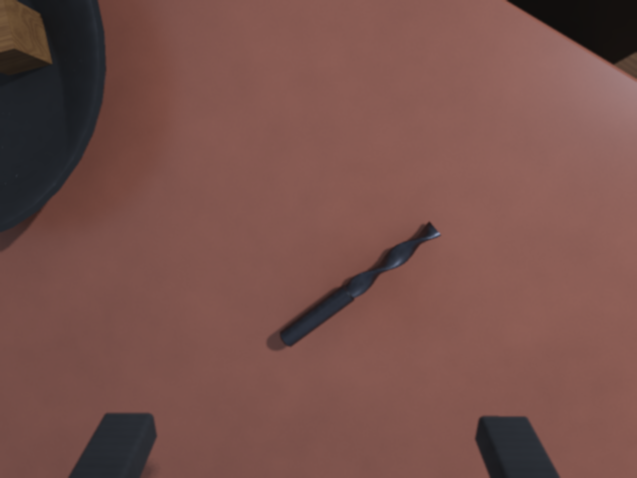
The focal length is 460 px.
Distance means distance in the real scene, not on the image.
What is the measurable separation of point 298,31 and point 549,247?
0.154m

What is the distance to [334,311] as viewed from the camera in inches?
8.59

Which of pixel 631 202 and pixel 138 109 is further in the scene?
pixel 138 109

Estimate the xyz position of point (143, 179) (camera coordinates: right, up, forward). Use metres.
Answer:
(-0.088, 0.030, 0.233)

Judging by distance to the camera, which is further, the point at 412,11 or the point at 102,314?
the point at 102,314

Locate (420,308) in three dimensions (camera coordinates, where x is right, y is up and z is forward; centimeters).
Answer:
(4.9, -3.3, 22.2)

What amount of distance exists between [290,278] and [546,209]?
0.407 feet

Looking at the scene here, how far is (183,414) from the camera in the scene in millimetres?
241

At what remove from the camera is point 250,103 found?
0.731ft

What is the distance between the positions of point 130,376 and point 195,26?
181 mm

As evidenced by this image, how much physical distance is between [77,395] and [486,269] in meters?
0.222

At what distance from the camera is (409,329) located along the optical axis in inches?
8.79

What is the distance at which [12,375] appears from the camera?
0.251 m

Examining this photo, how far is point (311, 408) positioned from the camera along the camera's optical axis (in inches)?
9.16

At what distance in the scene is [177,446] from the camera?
0.243 metres

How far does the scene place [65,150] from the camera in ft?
0.728
